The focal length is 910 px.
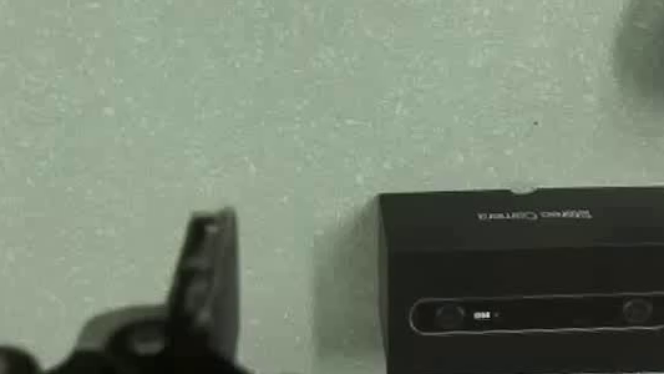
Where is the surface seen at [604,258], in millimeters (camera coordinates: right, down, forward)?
(175, 45, 598)

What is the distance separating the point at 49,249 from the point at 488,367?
1.080 feet

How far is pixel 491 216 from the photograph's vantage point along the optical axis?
629 mm

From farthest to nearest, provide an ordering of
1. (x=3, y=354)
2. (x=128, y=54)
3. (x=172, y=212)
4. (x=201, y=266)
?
(x=172, y=212) → (x=128, y=54) → (x=201, y=266) → (x=3, y=354)

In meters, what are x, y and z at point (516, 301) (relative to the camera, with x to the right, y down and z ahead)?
(0.120, 0.074, 0.609)

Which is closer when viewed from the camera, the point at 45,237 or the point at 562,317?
the point at 562,317

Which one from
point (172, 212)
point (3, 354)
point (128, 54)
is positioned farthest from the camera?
point (172, 212)

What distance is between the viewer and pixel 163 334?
0.384 feet

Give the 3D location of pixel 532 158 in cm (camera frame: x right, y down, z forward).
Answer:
(14.1, -2.0, 64.9)

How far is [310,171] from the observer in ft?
2.137

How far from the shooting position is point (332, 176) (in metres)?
0.654

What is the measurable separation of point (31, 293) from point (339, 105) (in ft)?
0.926

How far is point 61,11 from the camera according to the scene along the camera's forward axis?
23.25 inches

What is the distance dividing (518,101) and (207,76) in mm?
213

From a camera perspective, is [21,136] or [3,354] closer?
[3,354]

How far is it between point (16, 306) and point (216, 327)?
0.622 metres

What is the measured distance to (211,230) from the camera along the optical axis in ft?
0.486

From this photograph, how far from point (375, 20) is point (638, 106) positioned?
7.52 inches

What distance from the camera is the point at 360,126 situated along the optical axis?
63.4cm

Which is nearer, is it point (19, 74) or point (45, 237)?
point (19, 74)

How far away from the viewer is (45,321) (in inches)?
28.01

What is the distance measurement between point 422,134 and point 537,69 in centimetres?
8.9

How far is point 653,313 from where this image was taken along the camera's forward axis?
61.7 cm
